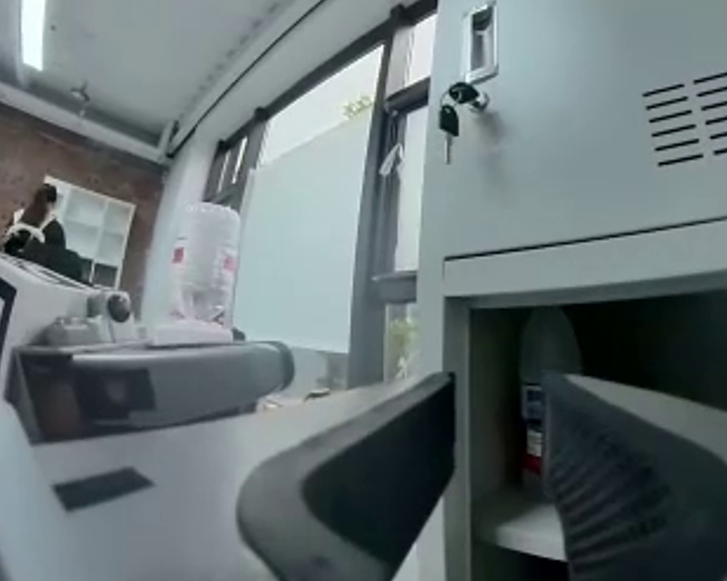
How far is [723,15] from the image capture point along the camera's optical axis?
0.103 meters

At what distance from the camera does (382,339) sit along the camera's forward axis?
4.785 feet

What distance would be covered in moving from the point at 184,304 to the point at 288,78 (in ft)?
6.043

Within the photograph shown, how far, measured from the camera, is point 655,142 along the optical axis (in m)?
0.153

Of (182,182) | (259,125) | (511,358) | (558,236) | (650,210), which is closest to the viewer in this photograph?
(650,210)

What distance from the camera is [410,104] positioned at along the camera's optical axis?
1.402 m

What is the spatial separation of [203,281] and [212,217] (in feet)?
0.809

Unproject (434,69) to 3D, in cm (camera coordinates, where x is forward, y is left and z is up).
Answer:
(31.9, -6.0, 22.6)

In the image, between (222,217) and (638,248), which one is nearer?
(638,248)

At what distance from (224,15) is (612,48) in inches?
113.36

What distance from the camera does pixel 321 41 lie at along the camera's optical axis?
6.458ft

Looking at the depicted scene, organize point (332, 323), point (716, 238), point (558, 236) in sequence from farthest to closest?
point (332, 323)
point (558, 236)
point (716, 238)

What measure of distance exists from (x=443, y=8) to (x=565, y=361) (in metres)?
0.418

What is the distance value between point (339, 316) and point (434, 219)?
1375mm

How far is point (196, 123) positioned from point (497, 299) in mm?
3954

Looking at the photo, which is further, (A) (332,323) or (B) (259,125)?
(B) (259,125)

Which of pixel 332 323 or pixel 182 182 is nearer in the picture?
pixel 332 323

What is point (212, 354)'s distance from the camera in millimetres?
178

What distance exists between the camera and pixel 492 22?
0.262 metres

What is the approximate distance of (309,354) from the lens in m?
1.820

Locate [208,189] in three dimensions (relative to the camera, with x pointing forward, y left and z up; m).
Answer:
(3.528, 1.555, 0.906)

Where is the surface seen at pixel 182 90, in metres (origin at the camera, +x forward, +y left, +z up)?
(3.119, 1.840, 1.727)

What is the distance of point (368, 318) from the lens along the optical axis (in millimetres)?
1448
